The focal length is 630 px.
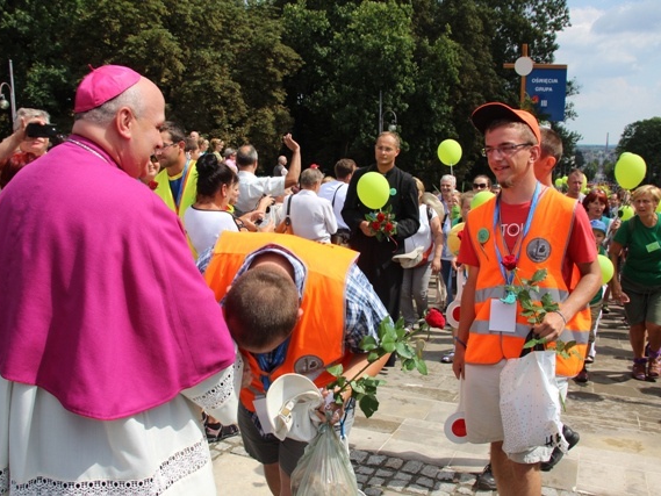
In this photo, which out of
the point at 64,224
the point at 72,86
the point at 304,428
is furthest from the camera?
the point at 72,86

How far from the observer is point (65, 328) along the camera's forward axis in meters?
1.55

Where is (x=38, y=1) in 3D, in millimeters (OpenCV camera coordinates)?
(-13994, -11819, 30177)

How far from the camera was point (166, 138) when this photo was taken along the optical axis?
14.7ft

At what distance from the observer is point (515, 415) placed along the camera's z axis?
2.64 meters

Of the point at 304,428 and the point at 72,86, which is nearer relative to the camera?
the point at 304,428

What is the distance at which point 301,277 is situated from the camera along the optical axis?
7.58 feet

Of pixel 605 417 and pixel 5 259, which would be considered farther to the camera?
pixel 605 417

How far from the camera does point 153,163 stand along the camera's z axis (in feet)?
15.1

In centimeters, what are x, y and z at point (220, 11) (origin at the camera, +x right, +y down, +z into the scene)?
(-575, -1235, 3284)

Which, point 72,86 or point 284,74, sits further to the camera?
point 284,74

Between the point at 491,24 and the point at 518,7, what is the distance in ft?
13.8

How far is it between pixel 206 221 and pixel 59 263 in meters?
2.71

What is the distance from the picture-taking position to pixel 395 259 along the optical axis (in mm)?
5914

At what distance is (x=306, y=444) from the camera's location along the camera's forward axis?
94.9 inches

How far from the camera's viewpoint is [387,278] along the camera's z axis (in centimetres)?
582

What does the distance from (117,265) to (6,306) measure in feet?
1.03

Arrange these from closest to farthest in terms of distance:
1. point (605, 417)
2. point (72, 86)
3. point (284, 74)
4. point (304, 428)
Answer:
point (304, 428) → point (605, 417) → point (72, 86) → point (284, 74)

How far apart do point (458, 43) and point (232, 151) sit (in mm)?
30651

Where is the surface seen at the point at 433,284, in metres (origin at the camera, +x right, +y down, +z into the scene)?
(2.11, 0.74, 12.88)

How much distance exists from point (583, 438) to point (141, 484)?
384 centimetres

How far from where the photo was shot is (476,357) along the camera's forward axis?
287cm

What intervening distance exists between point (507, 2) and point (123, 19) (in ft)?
87.9
